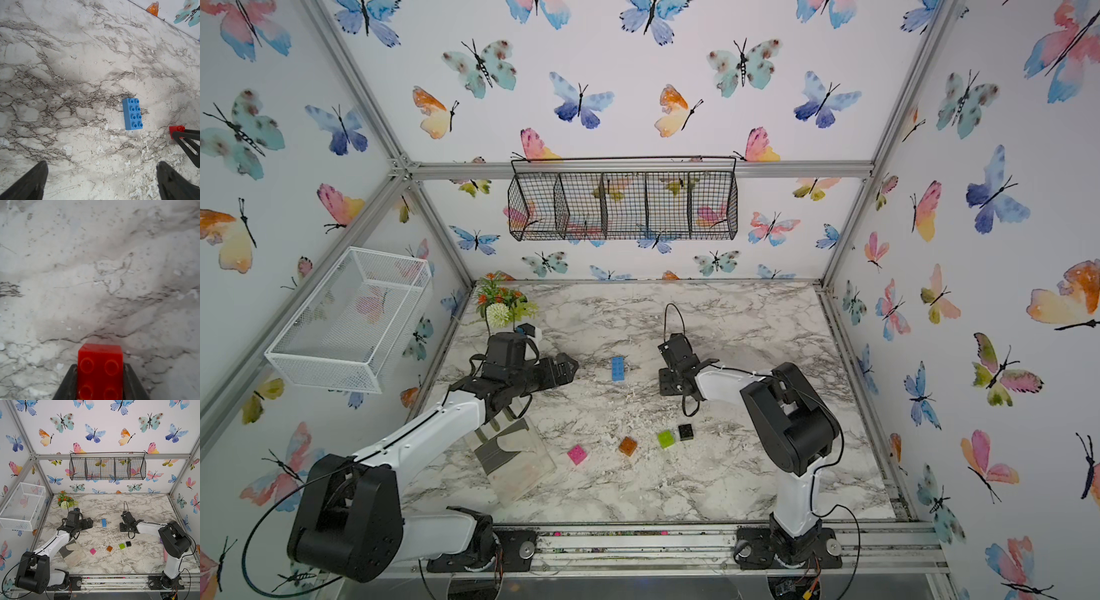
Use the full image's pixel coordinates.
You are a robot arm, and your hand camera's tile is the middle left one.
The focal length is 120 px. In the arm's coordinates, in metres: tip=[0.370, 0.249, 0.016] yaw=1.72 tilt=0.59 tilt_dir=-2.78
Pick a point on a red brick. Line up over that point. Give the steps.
Red brick: pixel (100, 373)
Where the gripper would land: (97, 372)
Gap right in the image: about 0.004 m
Gap up in the image: about 0.004 m
Image right, in the arm's axes = (cos(yaw), sin(yaw)) = (cos(1.72), sin(1.72)) = (-0.149, 0.989)
Image up, in the arm's axes = (-sin(yaw), cos(yaw)) = (-0.989, -0.149)
Move = gap right * image right + gap up * image up = 0.004 * (-0.149, 0.989) + 0.004 * (-0.989, -0.149) = (-0.005, 0.003) m
Goal = tip + move = (0.370, 0.249) + (-0.005, 0.003) = (0.365, 0.252) m
Distance to move = sqrt((-0.005)^2 + 0.003^2) = 0.006 m
Already lined up (within 0.02 m)? 0.006 < 0.02, so yes
